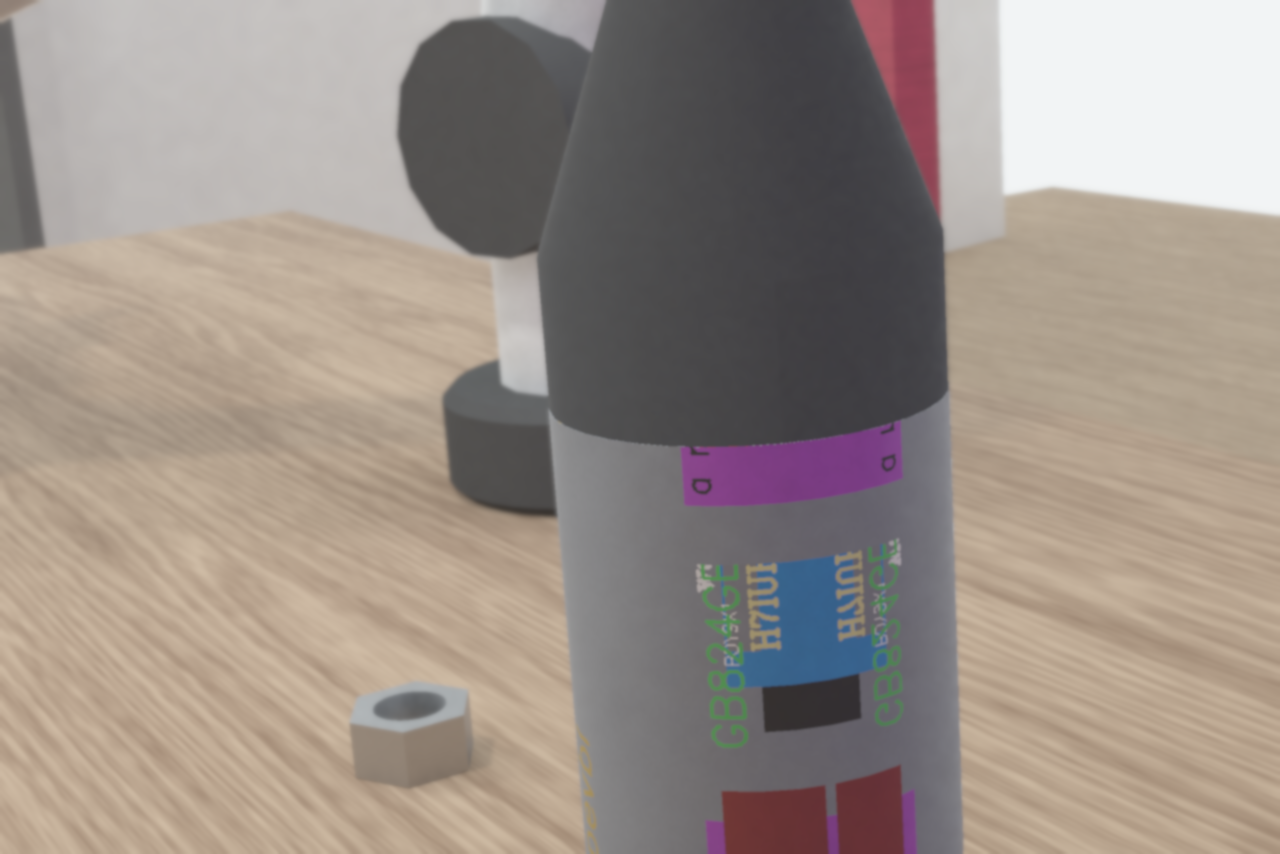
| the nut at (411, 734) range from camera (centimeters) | 45 |
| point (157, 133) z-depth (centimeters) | 390 |
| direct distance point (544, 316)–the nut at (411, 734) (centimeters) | 18 |
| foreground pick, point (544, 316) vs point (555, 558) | point (544, 316) |
